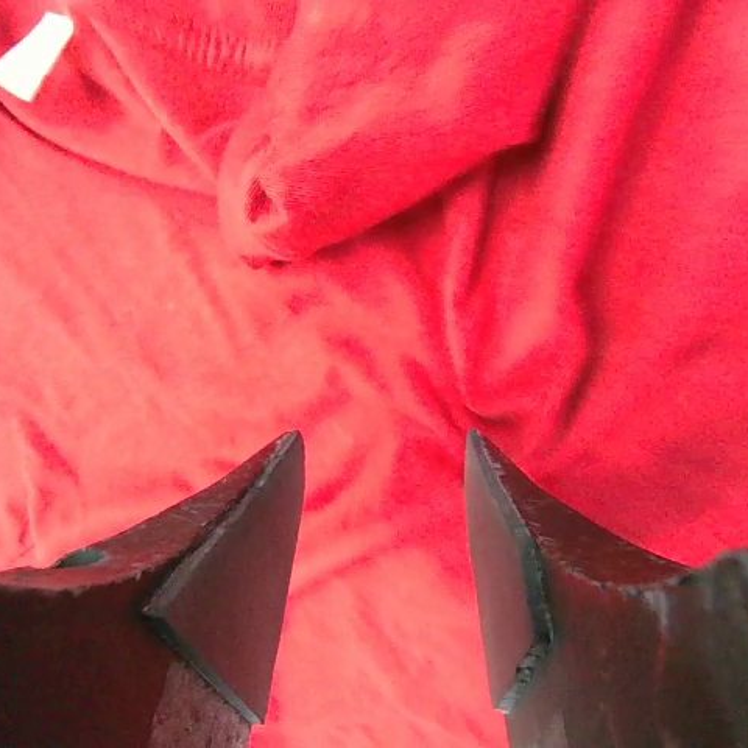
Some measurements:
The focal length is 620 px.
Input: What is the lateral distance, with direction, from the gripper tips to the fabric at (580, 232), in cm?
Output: Close to 5.2 cm to the right.
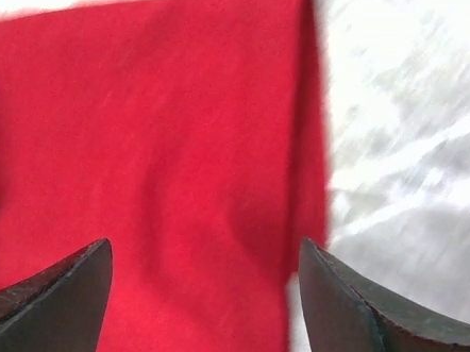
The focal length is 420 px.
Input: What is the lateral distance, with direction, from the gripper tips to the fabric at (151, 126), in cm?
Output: Close to 2.7 cm to the left.
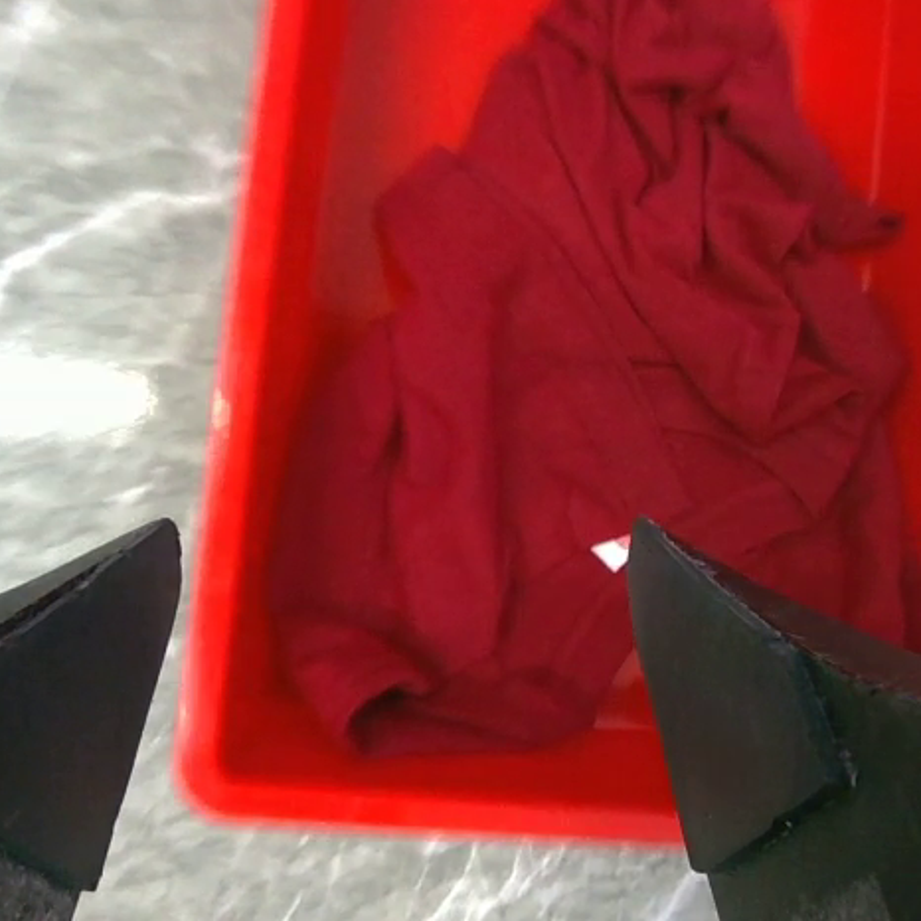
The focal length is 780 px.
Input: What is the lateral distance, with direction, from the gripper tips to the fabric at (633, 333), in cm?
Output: Close to 8.9 cm to the right.
